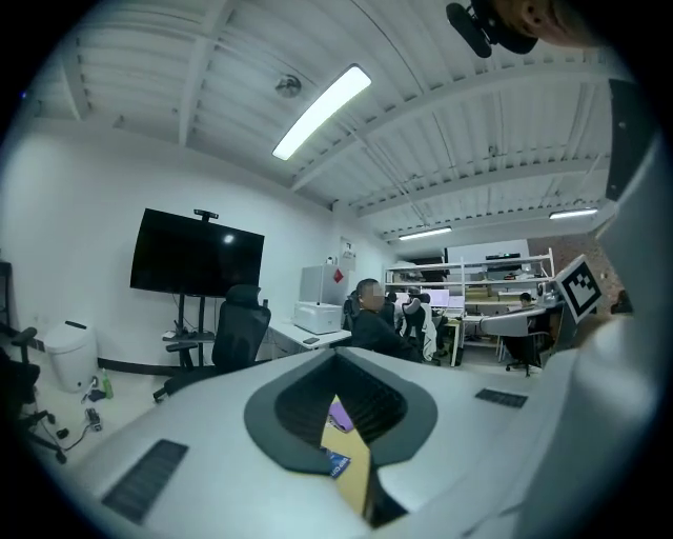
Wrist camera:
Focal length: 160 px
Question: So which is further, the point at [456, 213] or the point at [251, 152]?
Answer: point at [456, 213]

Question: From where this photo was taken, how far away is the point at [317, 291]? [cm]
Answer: 251

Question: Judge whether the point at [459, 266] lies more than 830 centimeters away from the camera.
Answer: No.

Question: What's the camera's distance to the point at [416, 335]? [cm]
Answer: 264

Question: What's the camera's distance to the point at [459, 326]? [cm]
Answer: 258

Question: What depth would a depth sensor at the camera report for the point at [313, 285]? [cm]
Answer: 260

